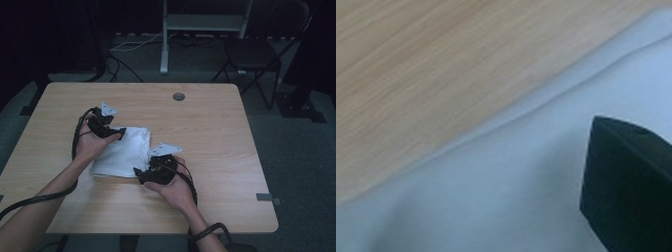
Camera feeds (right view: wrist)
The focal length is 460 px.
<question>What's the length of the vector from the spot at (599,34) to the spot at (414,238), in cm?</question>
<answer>roughly 10 cm</answer>
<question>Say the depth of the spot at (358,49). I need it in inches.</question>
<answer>I'd say 7 in.</answer>
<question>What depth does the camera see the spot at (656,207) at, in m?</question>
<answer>0.08 m.</answer>
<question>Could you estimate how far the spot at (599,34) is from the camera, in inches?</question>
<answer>The depth is 7 in.</answer>
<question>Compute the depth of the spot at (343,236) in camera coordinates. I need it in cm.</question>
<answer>Depth: 13 cm.</answer>
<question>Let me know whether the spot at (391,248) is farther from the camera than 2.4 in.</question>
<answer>yes</answer>
